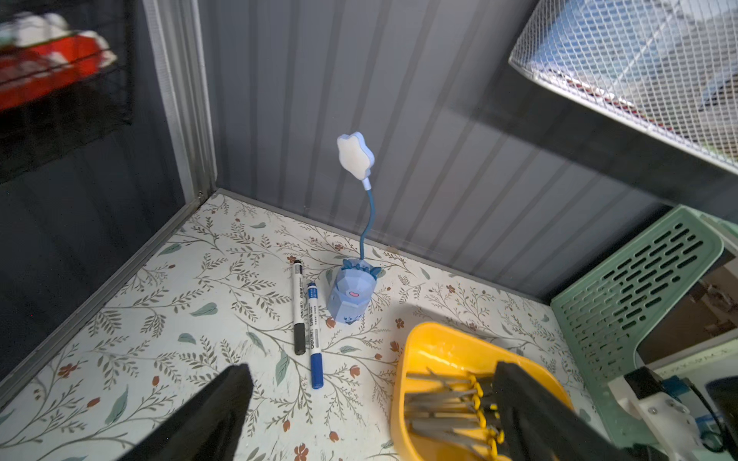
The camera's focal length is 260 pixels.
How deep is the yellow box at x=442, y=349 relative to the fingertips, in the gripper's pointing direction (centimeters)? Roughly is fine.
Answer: approx. 21 centimeters
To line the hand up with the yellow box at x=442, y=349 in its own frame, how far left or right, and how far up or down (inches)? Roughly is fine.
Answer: 4 inches right / 9 inches down
